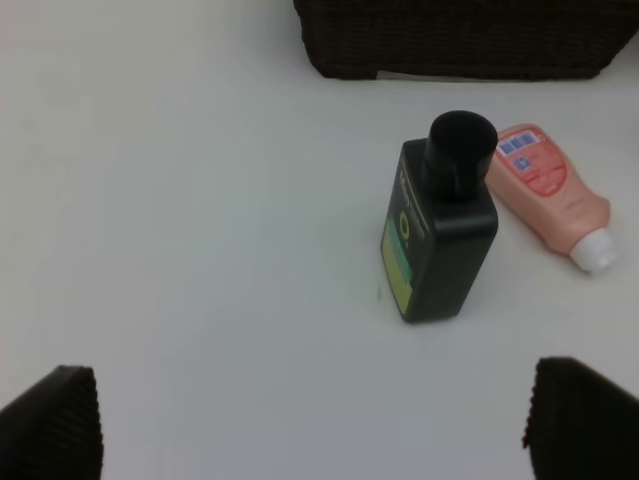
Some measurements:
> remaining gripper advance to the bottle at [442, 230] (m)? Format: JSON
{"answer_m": 0.199}
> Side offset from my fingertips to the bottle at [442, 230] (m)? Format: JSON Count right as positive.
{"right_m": 0.071}
